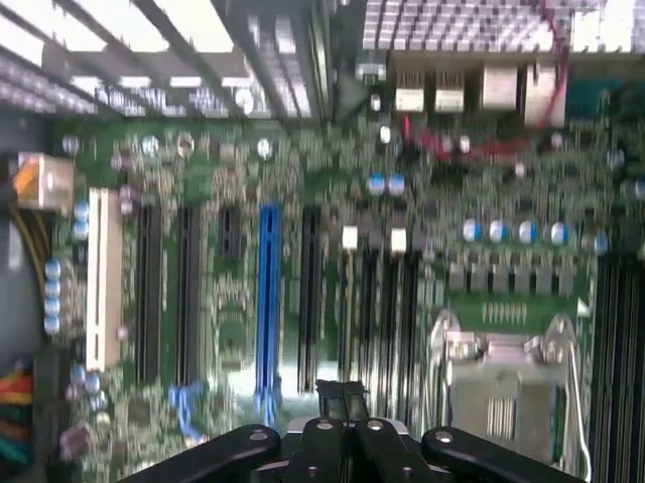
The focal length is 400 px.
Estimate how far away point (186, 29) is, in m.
0.111
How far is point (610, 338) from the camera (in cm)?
18.9
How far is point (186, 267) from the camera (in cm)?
19.6
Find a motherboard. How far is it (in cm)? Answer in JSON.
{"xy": [236, 266], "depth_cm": 20.0}
